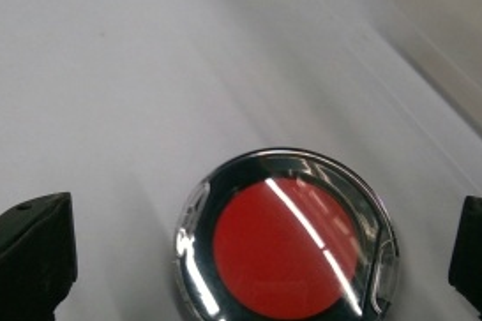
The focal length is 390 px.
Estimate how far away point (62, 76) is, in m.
0.15
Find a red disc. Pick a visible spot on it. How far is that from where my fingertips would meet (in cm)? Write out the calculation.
Where the fingertips would meet: at (254, 198), depth ≈ 11.2 cm
Red disc: at (286, 256), depth ≈ 11.0 cm
Ahead = object depth − fingertip depth = 11.0 − 11.2 = -0.2 cm
Right of the fingertips ≈ 0.9 cm
Down from the fingertips ≈ 1.7 cm
Straight-line distance = √(ahead² + right² + down²) = √((-0.2)² + 0.9² + 1.7²) = 1.9 cm
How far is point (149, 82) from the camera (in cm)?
14.6
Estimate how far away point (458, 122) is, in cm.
12.8
